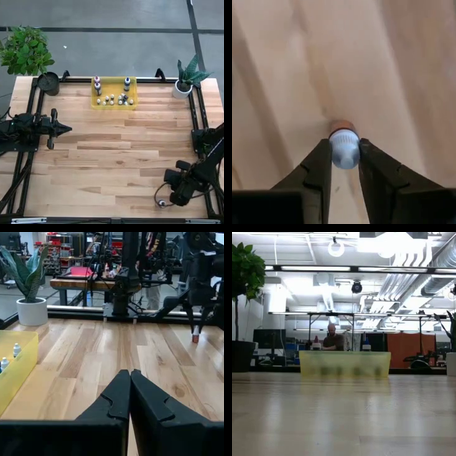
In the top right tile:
Q1. Does the gap between the lens and the small bottle @ 343,149 exceed 5 centimeters? Return a boolean.
A1. true

Q2. Is the gap between the camera and the point at 455,77 smaller than 8 centimeters? Return a boolean.
A2. false

Q3. Depth reading at the point at 415,100?
A3. It's about 12.8 centimeters away.

Q4. Is the point at 391,196 less than 11 centimeters out from the lens? Return a boolean.
A4. true

Q5. Estimate, in the real 3D scene, the distance from the small bottle @ 343,149 to the point at 455,77.
A5. Somewhere around 8.2 centimeters.

Q6. Tell me the distance from the camera to the point at 369,137.
A6. Close to 13.3 centimeters.

Q7. Is the camera more than 30 centimeters away from the point at 248,93? Return a boolean.
A7. false

Q8. Could you estimate how far the point at 442,118 is from the camera?
A8. About 12.9 centimeters from the camera.

